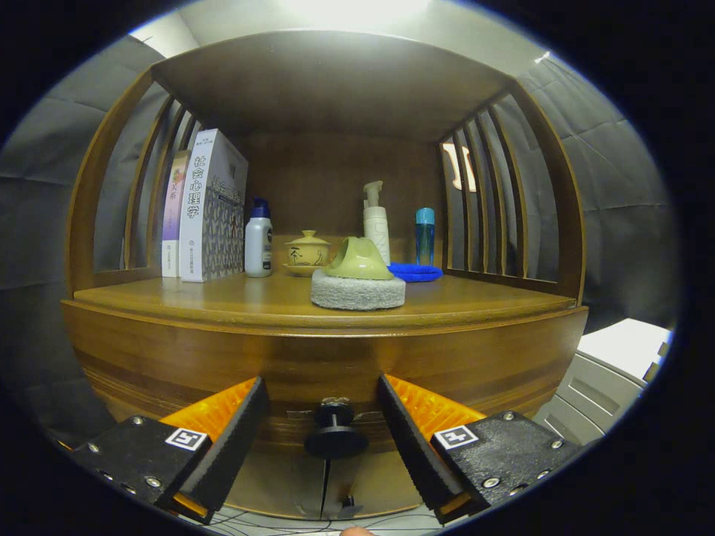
**Question:** What depth does the camera see the spot at pixel 149,167 at? Tell me briefly.
**Answer:** Somewhere near 21.9 centimetres.

**Question:** Not the pixel distance, the real one: how far is the spot at pixel 144,374 from the spot at pixel 488,395? Tell me briefly.
**Answer:** 28.0 centimetres

**Question:** closest to cam between the spot at pixel 271,173 and the spot at pixel 144,374? Tell me briefly.
**Answer:** The spot at pixel 144,374 is nearer.

**Question:** The spot at pixel 230,313: more than 7 centimetres from the lens or not?
**Answer:** Yes.

**Question:** What's the depth of the spot at pixel 470,412 in this frame? Tell me briefly.
**Answer:** About 8.7 centimetres.

**Question:** 30 centimetres: is the spot at pixel 353,263 farther than that from the camera?
**Answer:** No.

